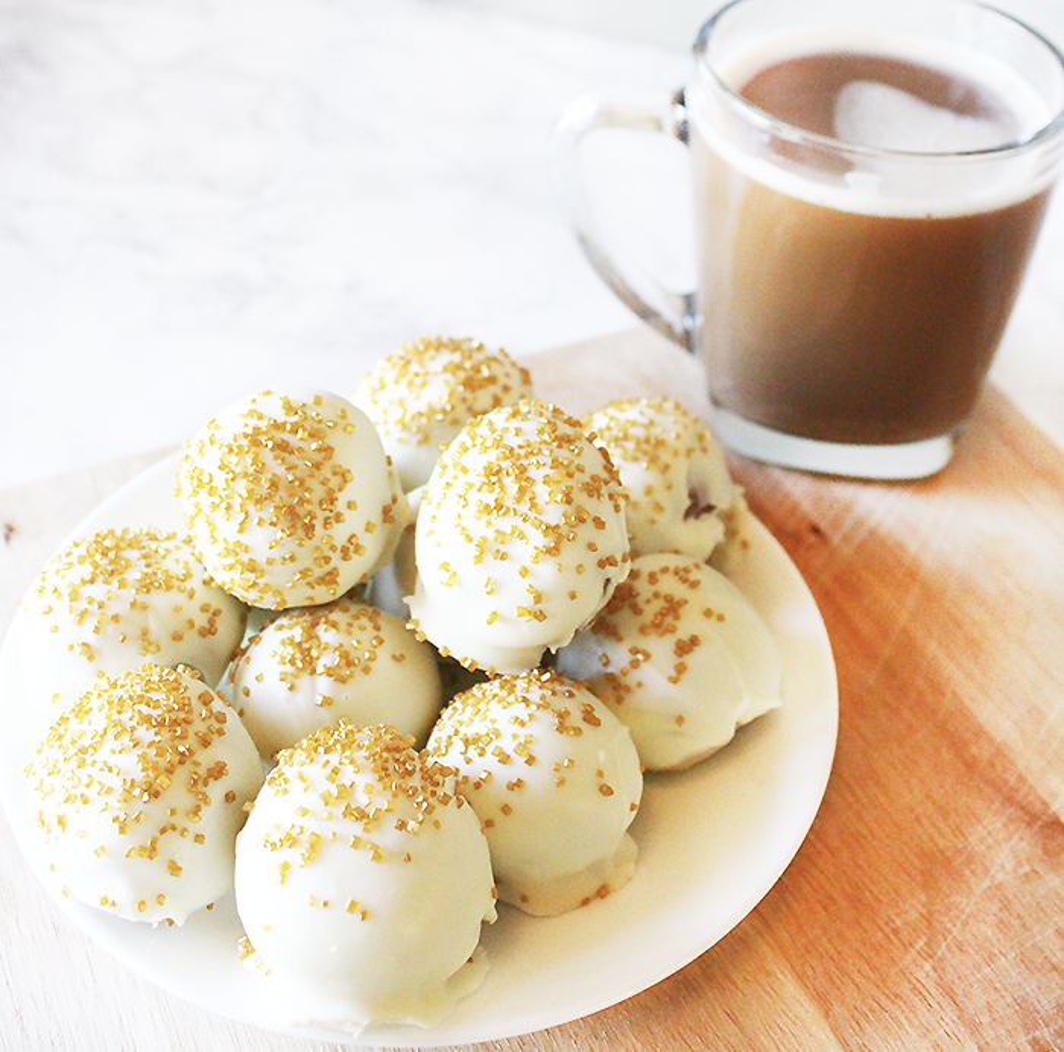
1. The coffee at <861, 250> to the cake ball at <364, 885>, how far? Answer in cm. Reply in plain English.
It comes to 16.2 cm.
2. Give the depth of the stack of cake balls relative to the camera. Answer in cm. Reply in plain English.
31.3 cm from the camera.
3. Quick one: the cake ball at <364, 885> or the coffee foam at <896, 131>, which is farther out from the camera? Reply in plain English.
The coffee foam is further.
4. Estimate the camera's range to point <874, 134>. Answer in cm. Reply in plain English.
The depth is 36.7 cm.
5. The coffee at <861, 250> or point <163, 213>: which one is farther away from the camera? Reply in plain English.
Point <163, 213> is further.
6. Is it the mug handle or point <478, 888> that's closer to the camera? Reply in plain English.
I'd say point <478, 888>.
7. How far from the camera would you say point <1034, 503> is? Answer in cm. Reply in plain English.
Looks like 39.3 cm.
